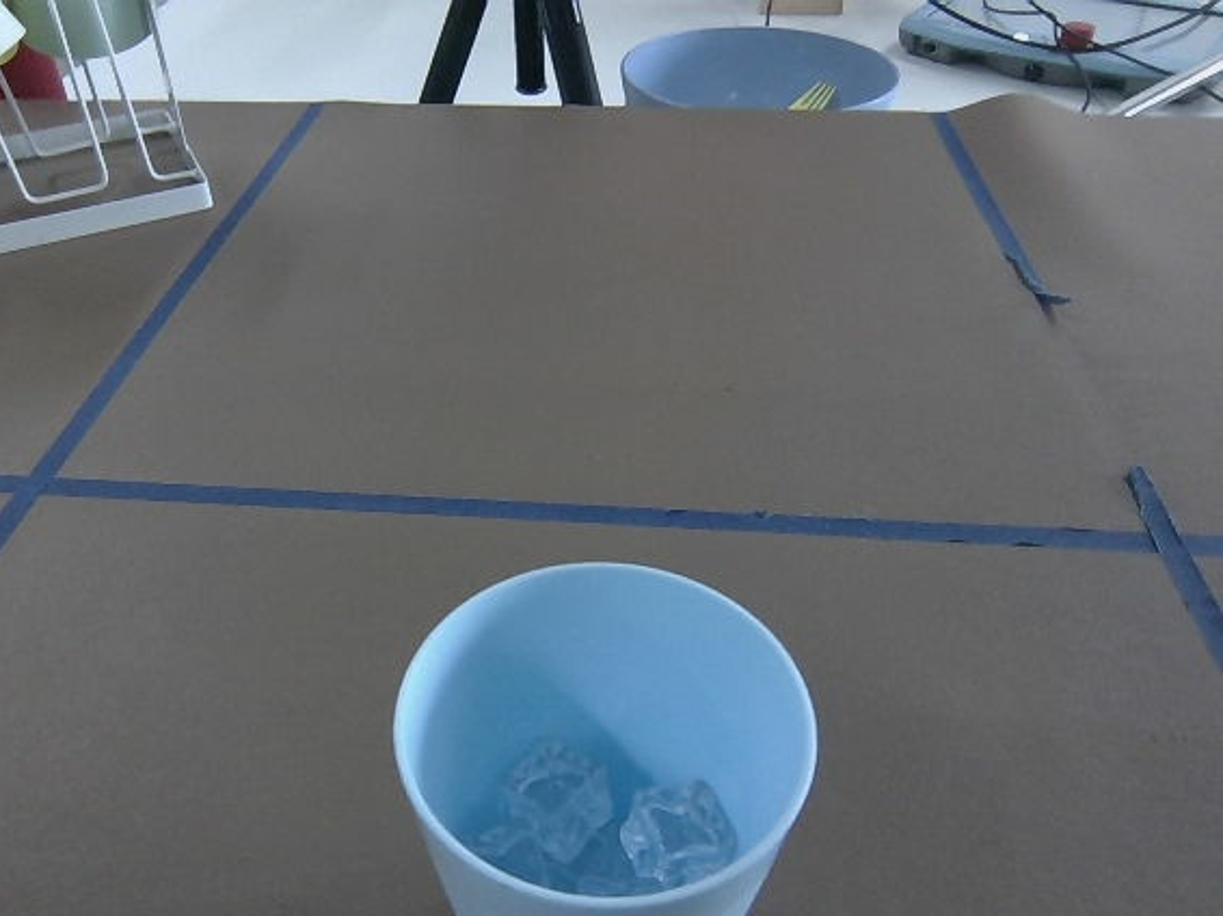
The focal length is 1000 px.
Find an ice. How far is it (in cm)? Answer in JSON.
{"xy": [677, 837], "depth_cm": 22.1}
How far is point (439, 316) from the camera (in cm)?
45.9
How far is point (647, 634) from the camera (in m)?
0.218
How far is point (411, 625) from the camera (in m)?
0.318
